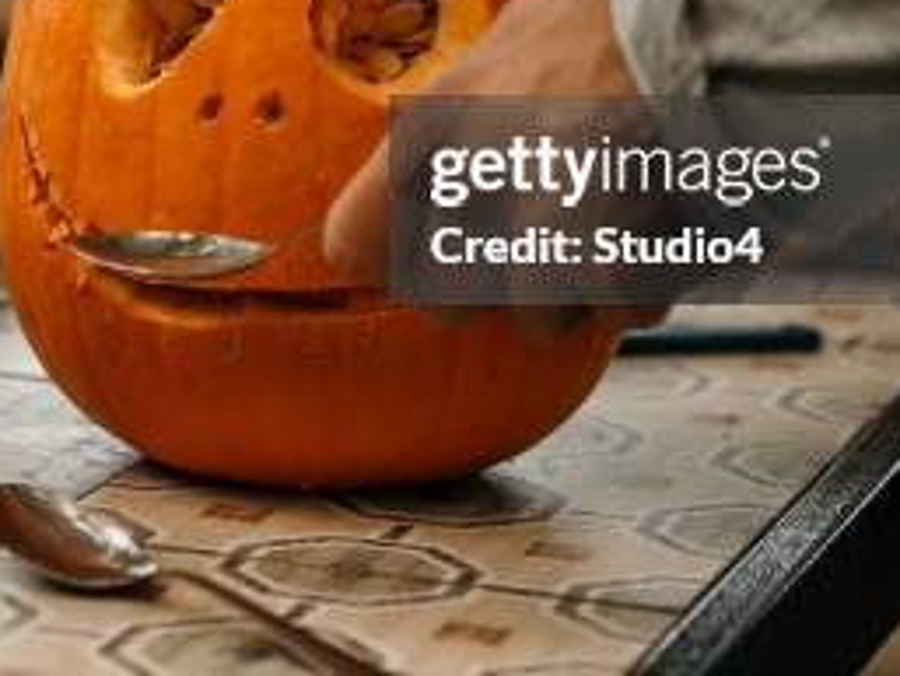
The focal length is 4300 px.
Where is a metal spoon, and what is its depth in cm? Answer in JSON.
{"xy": [180, 253], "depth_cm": 132.5}
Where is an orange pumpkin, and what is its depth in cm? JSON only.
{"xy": [278, 71], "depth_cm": 132.5}
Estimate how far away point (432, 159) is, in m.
1.177
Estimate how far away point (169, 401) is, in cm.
133.4
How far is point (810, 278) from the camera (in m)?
1.651
